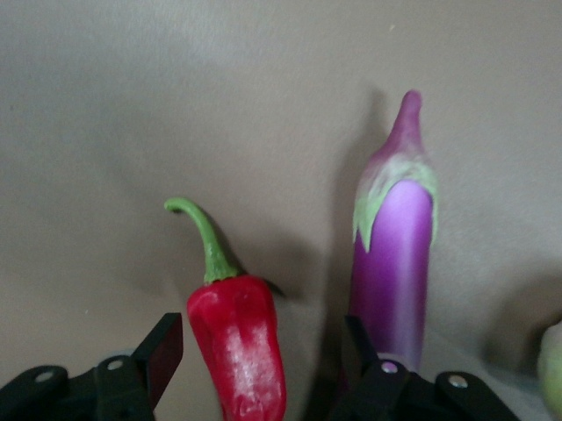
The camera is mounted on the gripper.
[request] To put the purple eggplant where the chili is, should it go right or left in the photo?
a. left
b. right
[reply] a. left
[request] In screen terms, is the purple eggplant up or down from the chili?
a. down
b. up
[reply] b. up
